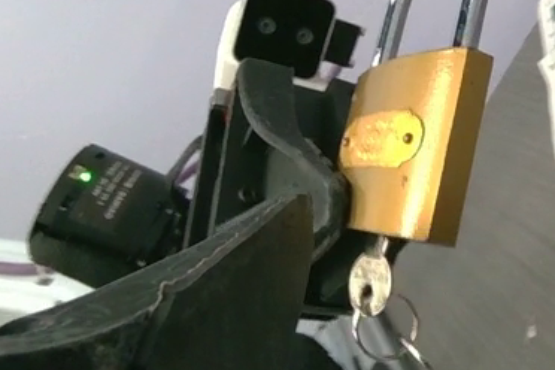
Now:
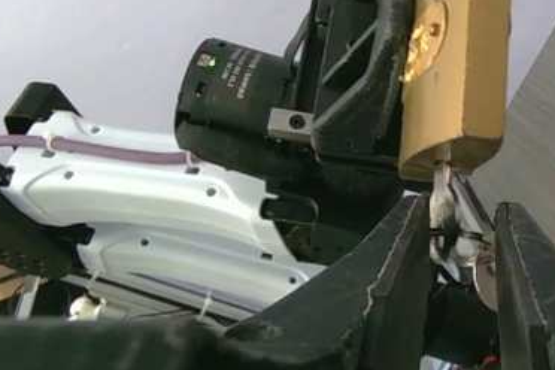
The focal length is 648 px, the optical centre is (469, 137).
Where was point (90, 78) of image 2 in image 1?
out of view
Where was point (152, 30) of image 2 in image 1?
[55, 123]
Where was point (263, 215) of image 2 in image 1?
hidden
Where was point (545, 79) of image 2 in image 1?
hidden
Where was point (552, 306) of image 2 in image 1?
on the gripper
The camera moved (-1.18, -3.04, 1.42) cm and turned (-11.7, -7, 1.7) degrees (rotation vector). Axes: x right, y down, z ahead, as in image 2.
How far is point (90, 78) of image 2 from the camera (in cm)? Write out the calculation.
Match in image 1: out of view, so can't triangulate
Estimated depth: about 71.1 cm
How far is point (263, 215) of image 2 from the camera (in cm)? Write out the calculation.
Match in image 1: hidden, so can't triangulate
Estimated depth: about 36.4 cm
